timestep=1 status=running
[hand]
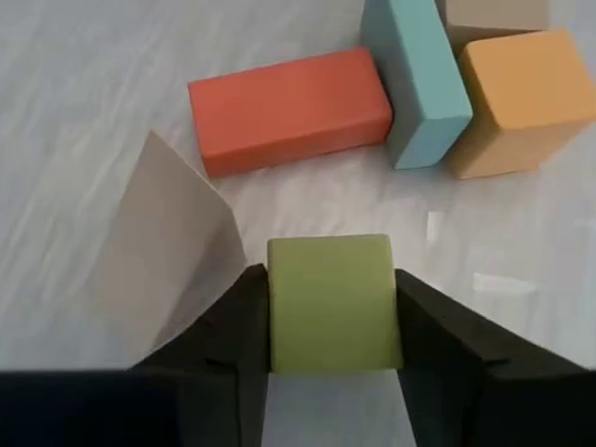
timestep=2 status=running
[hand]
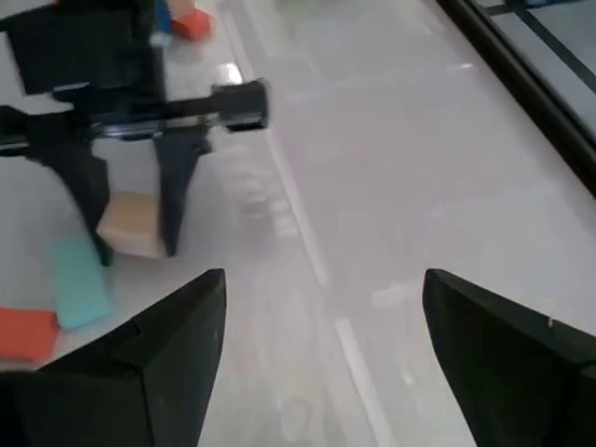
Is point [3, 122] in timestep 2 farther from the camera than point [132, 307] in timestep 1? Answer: Yes
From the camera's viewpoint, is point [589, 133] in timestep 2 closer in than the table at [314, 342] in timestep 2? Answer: No
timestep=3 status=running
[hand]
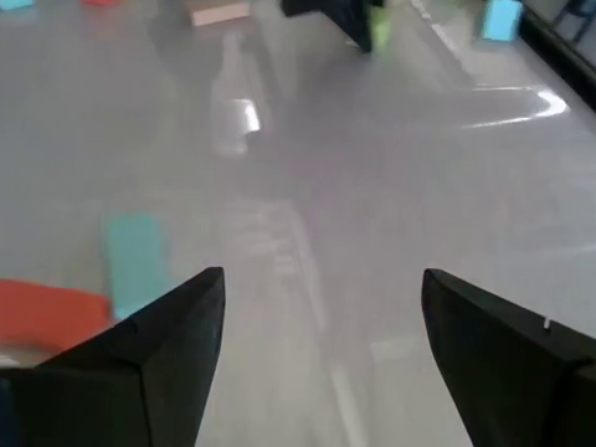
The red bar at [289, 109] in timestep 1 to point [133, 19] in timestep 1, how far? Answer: 85 millimetres
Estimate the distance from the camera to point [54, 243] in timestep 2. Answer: 290 millimetres
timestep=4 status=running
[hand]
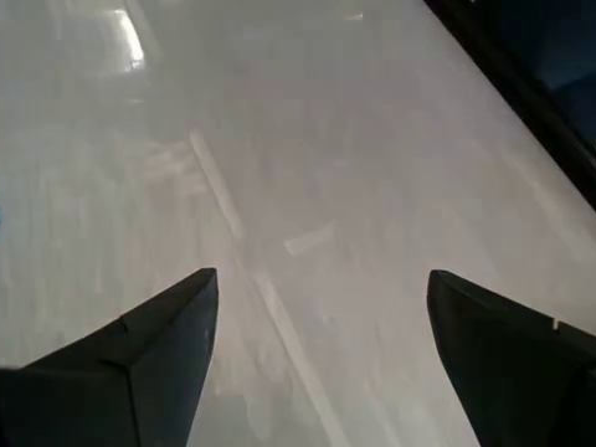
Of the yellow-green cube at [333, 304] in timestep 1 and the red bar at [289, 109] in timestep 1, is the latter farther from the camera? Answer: Yes
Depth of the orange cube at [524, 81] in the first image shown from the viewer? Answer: 112 millimetres
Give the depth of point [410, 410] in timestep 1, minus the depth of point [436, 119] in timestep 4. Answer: -229 millimetres
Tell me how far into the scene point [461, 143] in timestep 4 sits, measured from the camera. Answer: 309 millimetres
